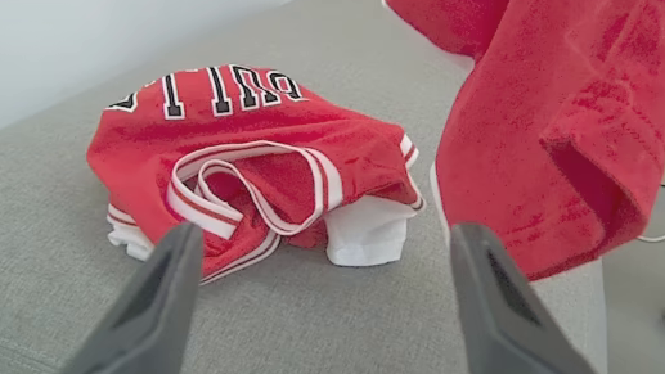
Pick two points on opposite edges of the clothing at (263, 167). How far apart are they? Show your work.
True size ≈ 19.2 cm
Endpoints: (104, 182), (416, 154)
Size in pixels = sqrt((416 - 104)^2 + (182 - 154)^2) = 313 px
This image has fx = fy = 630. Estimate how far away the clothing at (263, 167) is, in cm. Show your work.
Distance = focal length * true size / size in pixels = 630 * 19.2 / 313 = 38.6 cm
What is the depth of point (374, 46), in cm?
79.8
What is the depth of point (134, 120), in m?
0.40
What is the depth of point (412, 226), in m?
0.46
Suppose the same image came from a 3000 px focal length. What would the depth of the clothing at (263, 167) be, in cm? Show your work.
Distance = focal length * true size / size in pixels = 3000 * 19.2 / 313 = 184.0 cm
